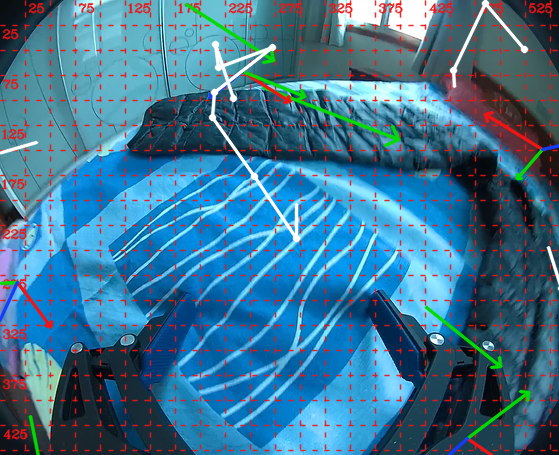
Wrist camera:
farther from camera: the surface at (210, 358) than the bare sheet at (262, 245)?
Nope

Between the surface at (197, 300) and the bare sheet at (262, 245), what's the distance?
2.0 in

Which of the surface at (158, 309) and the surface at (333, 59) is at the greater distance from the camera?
The surface at (333, 59)

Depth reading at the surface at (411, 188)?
6.8 in

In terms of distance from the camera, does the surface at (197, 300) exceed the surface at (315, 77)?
Nope

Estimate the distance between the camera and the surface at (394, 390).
3.1 in

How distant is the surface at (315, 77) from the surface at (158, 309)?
94.9 in

